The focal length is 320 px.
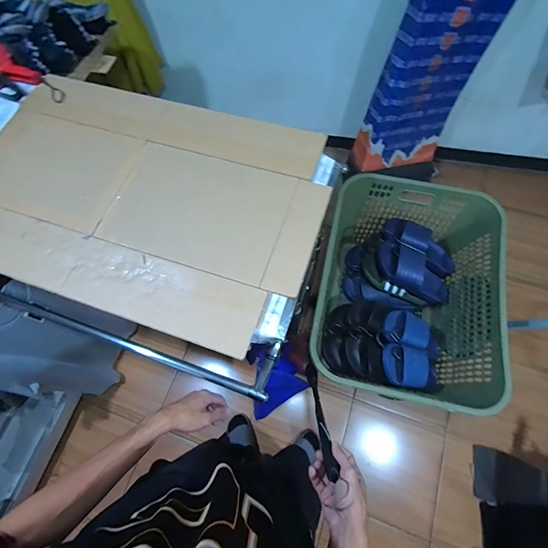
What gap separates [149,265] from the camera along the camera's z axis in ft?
2.056

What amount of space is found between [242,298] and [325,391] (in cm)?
107.8

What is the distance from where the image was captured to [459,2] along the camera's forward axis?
1.132 metres

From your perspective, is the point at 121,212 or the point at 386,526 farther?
the point at 386,526

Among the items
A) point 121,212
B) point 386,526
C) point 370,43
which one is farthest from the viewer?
point 370,43

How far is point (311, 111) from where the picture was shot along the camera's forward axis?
1.950 meters

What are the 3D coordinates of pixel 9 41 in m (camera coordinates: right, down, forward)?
(-0.712, -0.628, 0.873)

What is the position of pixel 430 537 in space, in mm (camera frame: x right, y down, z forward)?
(591, 996, 1223)

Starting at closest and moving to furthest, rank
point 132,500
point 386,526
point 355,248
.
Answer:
point 132,500
point 355,248
point 386,526

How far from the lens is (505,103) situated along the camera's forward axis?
1.542 m

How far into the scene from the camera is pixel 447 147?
1743 mm

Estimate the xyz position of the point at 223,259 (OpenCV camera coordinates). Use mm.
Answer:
(-99, -28, 632)

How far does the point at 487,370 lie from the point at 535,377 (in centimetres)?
90.1

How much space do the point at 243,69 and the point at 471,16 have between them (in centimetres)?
115.7

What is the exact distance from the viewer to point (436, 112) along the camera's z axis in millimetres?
1508

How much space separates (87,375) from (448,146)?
6.914ft

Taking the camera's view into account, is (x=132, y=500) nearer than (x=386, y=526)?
Yes

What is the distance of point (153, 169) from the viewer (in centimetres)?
71.4

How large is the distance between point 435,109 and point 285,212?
128.1 centimetres

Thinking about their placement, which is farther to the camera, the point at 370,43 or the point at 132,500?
the point at 370,43

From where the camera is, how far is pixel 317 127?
1.978 metres

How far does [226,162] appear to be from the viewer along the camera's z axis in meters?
0.711

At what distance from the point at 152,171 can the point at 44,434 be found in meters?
1.270
